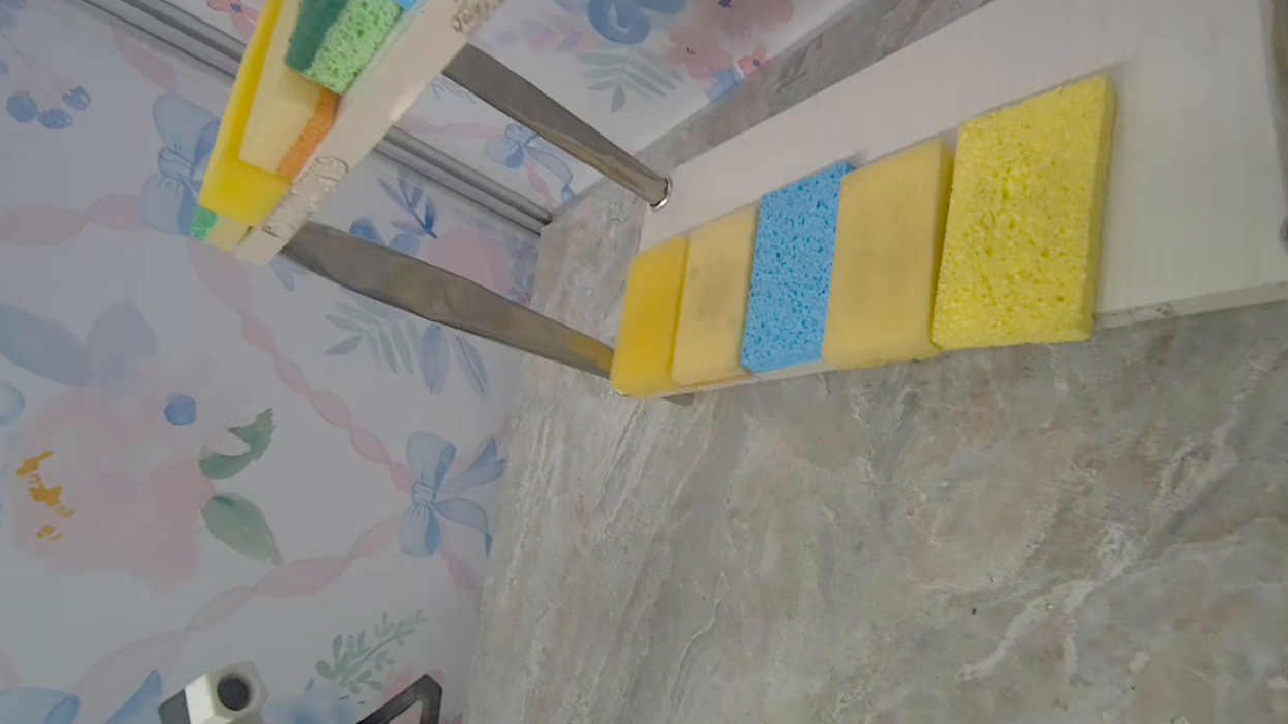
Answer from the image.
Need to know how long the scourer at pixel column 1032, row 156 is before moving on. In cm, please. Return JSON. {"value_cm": 12.3}
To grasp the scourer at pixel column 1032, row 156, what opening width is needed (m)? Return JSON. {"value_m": 0.079}
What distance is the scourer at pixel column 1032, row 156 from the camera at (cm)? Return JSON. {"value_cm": 34.6}
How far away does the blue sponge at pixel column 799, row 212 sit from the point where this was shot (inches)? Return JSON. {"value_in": 18.3}
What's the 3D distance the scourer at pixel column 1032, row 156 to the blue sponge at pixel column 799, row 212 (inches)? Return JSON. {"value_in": 6.3}
